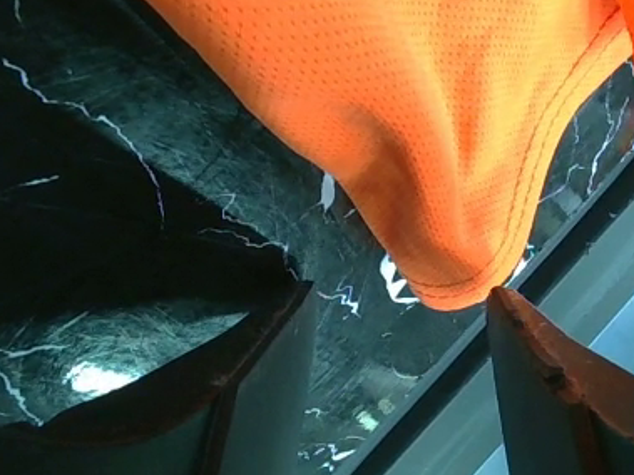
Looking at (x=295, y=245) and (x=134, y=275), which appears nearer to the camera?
(x=134, y=275)

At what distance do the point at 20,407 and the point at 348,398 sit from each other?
0.351 feet

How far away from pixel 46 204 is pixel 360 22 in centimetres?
5.2

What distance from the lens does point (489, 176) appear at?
141mm

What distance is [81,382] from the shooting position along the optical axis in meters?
0.127

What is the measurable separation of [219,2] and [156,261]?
5.4 cm

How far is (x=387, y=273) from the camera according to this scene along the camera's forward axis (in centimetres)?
17.4

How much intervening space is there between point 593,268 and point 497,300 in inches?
7.10

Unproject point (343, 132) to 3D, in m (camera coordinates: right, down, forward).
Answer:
(0.005, -0.017, 0.108)

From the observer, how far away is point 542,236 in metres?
0.230

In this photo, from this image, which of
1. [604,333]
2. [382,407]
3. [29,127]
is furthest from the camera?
[604,333]

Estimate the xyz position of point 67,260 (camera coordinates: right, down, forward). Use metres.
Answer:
(-0.038, 0.003, 0.108)

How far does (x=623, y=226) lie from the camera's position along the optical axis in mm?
281

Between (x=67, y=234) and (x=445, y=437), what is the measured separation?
0.234 m

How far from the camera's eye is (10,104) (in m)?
0.087

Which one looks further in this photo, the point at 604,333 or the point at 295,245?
the point at 604,333

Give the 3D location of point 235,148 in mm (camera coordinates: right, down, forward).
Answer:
(-14, -15, 115)

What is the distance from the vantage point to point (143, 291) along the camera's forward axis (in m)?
0.122

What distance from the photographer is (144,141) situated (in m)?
0.103

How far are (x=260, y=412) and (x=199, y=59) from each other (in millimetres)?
54

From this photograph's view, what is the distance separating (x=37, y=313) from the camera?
0.364ft

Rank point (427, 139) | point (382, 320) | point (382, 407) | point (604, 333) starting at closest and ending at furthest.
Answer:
point (427, 139) → point (382, 320) → point (382, 407) → point (604, 333)
